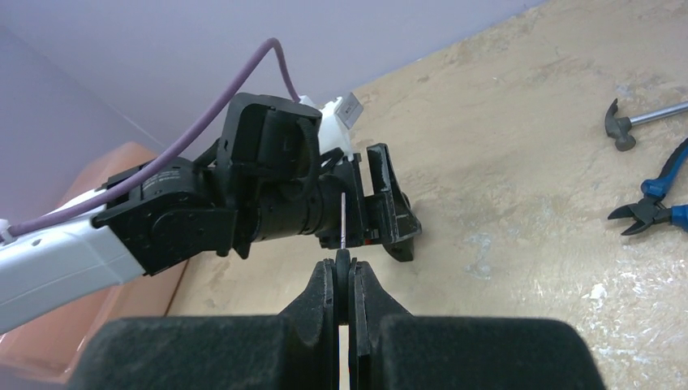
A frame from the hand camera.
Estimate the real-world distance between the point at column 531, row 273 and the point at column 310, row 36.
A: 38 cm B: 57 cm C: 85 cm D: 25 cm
B
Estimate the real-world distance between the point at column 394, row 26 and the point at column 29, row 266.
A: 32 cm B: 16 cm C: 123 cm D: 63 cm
D
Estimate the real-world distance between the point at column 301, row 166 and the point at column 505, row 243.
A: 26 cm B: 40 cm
A
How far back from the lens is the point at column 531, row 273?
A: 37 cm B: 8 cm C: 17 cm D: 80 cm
A
